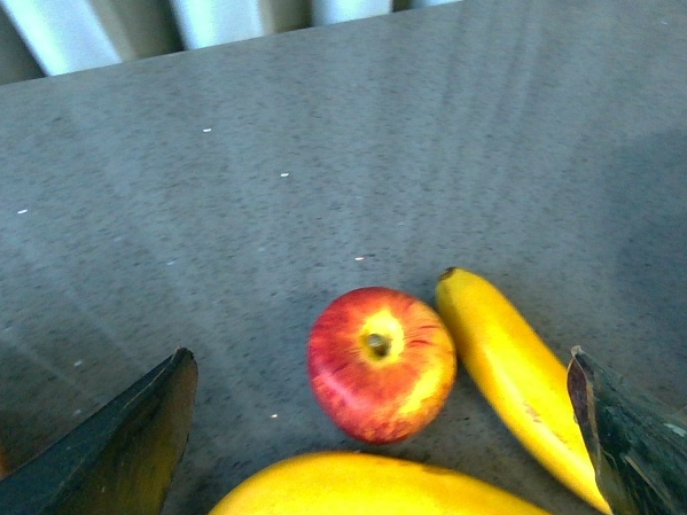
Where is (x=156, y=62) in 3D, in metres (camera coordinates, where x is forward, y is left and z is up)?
(0.411, 0.168, 0.175)

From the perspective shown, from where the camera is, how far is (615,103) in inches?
15.71

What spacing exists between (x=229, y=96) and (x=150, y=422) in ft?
1.16

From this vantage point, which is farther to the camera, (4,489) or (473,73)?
(473,73)

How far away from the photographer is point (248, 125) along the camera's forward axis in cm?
36.5

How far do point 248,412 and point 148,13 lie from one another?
0.36 m

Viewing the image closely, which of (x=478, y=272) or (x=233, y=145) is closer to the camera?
(x=478, y=272)

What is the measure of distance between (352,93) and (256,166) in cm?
11.4

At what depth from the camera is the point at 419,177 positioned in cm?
33.9

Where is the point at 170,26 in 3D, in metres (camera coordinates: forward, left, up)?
(0.421, 0.159, 0.212)

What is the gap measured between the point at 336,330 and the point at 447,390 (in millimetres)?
55

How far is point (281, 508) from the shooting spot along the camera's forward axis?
0.600 feet

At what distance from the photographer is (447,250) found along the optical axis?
0.30 metres

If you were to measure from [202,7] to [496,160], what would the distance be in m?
0.28

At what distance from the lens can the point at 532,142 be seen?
367mm

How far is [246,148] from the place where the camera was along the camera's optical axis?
1.152 feet

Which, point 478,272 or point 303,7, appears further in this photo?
point 303,7

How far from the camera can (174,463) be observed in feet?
0.29

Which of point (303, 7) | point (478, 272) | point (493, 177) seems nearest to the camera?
point (478, 272)

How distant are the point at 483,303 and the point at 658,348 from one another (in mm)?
121

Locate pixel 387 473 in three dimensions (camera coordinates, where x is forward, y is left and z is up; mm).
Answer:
(191, -18, -91)

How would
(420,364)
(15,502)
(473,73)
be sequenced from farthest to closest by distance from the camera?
(473,73) → (420,364) → (15,502)

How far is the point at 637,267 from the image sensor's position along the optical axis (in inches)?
11.92
